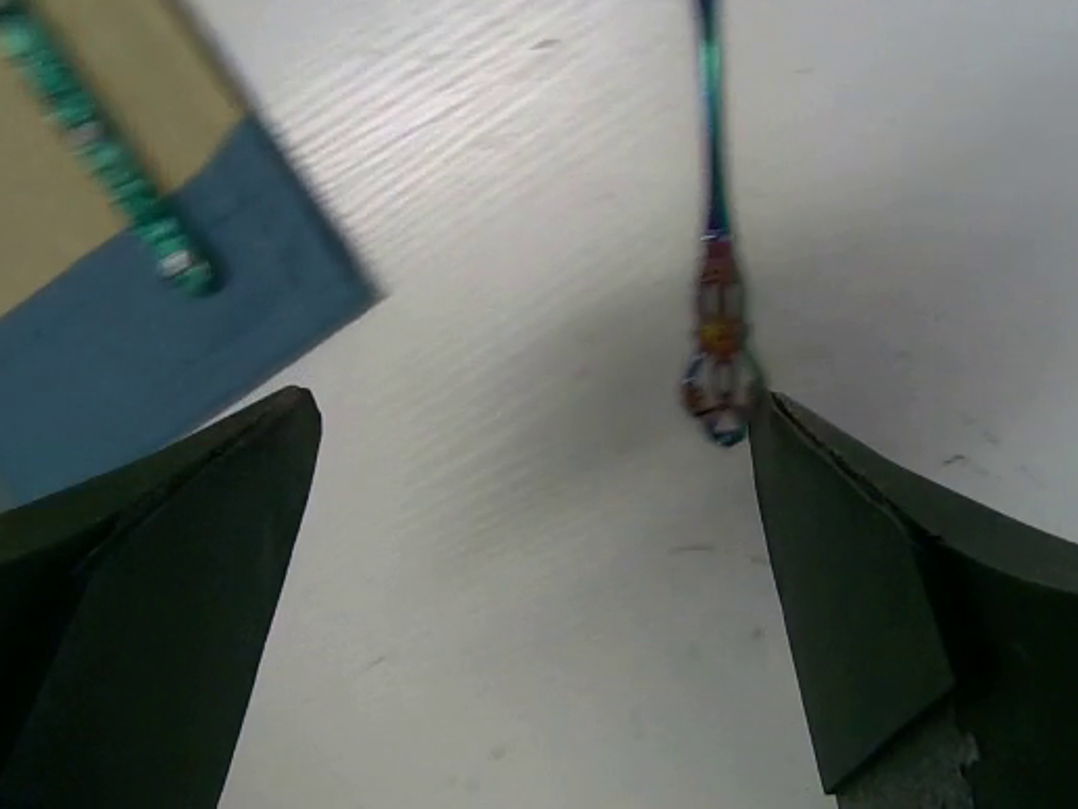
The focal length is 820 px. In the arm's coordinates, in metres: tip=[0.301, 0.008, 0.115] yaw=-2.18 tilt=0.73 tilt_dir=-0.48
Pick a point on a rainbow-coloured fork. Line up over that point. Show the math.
Rainbow-coloured fork: pixel (714, 121)
Spot straight below the gripper: (583, 324)
Error right in the picture ≈ 0.036 m
Error up in the picture ≈ 0.060 m
Picture right, in the arm's axes = (cos(yaw), sin(yaw)) = (cos(-2.18), sin(-2.18)) = (-0.572, -0.820)
Picture up, in the arm's axes = (-sin(yaw), cos(yaw)) = (0.820, -0.572)
Move = error right * picture right + error up * picture up = 0.036 * (-0.572, -0.820) + 0.060 * (0.820, -0.572) = (0.029, -0.064) m
Goal = tip + move = (0.301, 0.008) + (0.029, -0.064) = (0.330, -0.056) m
Length of the move = sqrt(0.029^2 + (-0.064)^2) = 0.070 m
Lined up before moving (within 0.02 m)? 0.070 >= 0.02, so no
